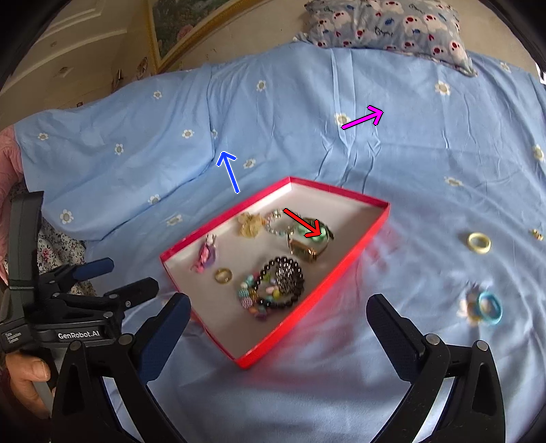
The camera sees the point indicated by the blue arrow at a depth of 30.5 in.
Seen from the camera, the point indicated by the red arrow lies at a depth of 10.8 in.
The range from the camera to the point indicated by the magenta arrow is 17.5 in.
